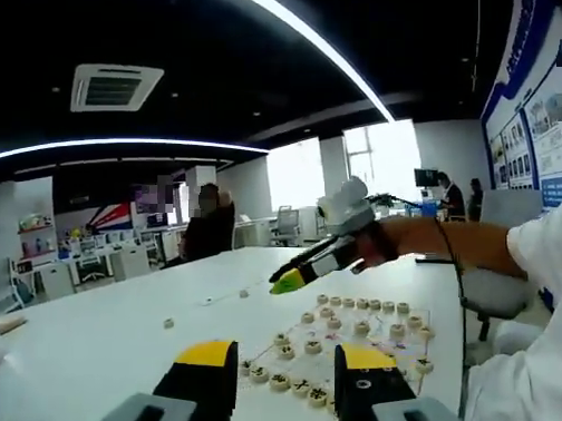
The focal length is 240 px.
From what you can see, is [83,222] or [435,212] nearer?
[435,212]

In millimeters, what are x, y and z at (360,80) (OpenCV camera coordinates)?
(1020, -1716, 2614)

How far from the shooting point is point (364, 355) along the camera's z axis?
86mm

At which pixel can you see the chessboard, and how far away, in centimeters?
(345, 336), 34.8 centimeters

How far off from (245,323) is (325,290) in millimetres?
244

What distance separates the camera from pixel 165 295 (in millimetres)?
649

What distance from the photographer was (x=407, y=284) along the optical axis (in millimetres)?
535

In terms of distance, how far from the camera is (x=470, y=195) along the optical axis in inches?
135.30

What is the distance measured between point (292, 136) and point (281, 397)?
224.96 inches

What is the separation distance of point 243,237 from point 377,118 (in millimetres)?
3650

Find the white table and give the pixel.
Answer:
[106,340]

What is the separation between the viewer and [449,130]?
3.624m

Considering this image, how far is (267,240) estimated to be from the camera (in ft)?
15.132

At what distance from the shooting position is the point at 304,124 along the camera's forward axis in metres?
4.585

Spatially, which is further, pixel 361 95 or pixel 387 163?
pixel 387 163

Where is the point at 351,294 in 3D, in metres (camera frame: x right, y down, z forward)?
(0.176, 0.204, 0.536)

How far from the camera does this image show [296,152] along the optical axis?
5.761m

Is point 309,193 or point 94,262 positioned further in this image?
point 309,193

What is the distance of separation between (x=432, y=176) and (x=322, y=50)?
3265 millimetres
